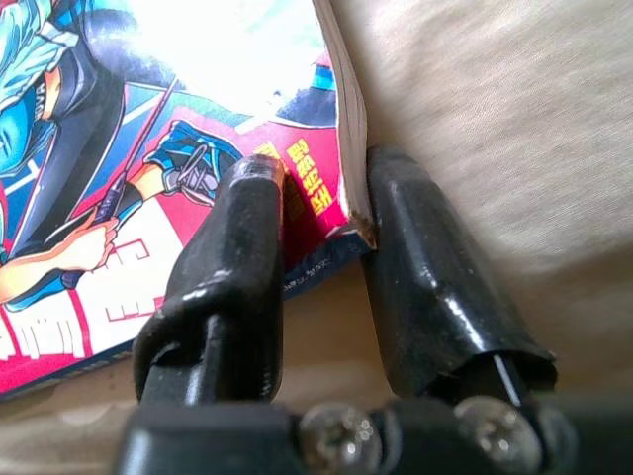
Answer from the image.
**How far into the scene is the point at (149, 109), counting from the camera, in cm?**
12.2

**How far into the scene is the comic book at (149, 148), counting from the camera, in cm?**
12.1

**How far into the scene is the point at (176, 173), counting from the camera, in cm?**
11.5

